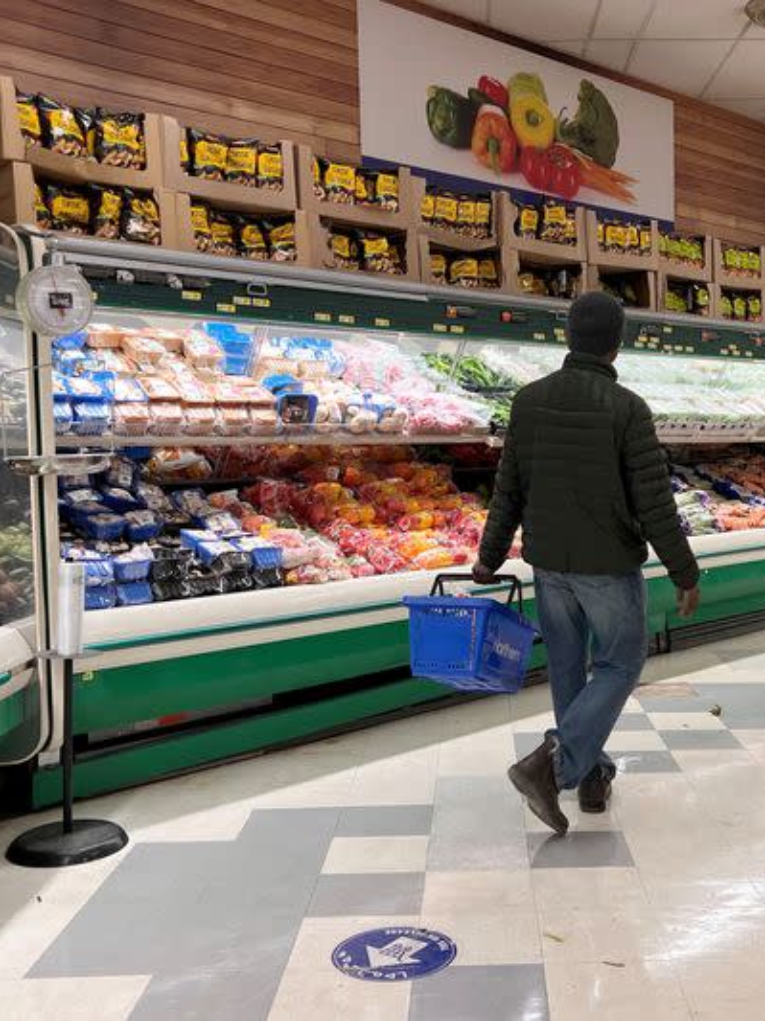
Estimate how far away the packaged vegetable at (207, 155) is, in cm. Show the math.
Edge pixels: (207, 132), (207, 179)
Actual span ≈ 20.8 cm
Apparent span = 179 − 132 = 47 px
Focal length ≈ 1070 px
Depth = focal length × actual span ÷ apparent span = 1070 × 20.8 ÷ 47 = 473.5 cm
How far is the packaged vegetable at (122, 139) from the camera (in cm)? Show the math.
Edge pixels: (124, 111), (124, 168)
Actual span ≈ 23.6 cm
Apparent span = 168 − 111 = 57 px
Depth = focal length × actual span ÷ apparent span = 1070 × 23.6 ÷ 57 = 443.0 cm
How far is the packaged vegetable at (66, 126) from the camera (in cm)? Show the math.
Edge pixels: (38, 97), (87, 155)
Actual span ≈ 30.0 cm
Apparent span = √((87 − 38)² + (155 − 97)²) = 76 px
Depth = focal length × actual span ÷ apparent span = 1070 × 30.0 ÷ 76 = 422.4 cm
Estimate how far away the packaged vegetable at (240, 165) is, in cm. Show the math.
Edge pixels: (244, 139), (245, 185)
Actual span ≈ 20.6 cm
Apparent span = √((245 − 244)² + (185 − 139)²) = 46 px
Depth = focal length × actual span ÷ apparent span = 1070 × 20.6 ÷ 46 = 479.2 cm
